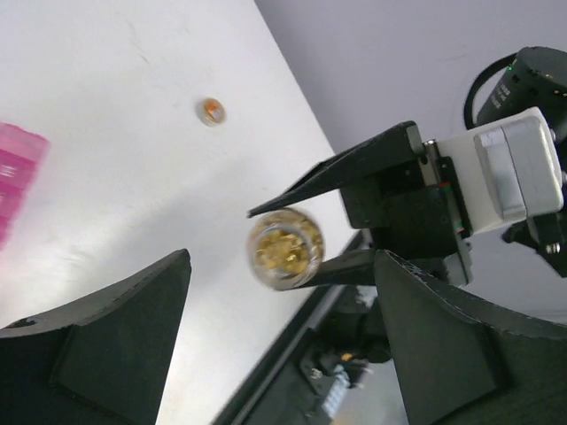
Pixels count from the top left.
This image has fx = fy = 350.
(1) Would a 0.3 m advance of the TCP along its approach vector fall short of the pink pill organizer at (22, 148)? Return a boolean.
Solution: false
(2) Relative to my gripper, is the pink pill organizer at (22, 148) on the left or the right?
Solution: left
